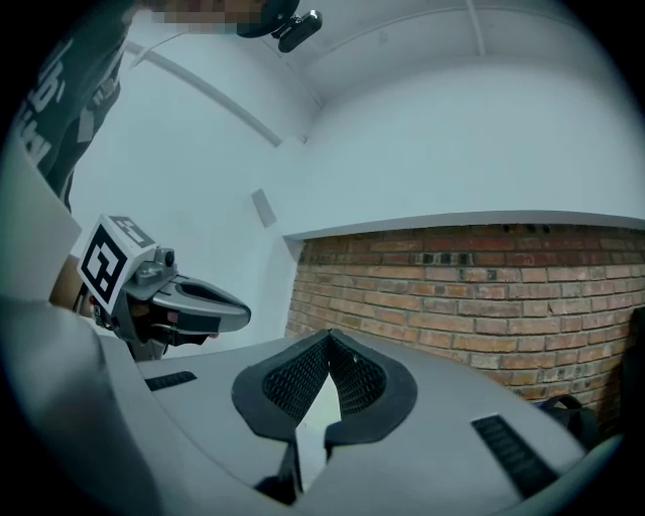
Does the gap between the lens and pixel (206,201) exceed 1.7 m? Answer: no
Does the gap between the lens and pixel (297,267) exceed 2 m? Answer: no
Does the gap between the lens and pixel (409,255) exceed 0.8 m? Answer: no
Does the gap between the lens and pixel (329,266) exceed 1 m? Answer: no
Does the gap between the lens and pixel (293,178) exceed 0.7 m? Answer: yes
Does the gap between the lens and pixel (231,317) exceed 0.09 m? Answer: yes
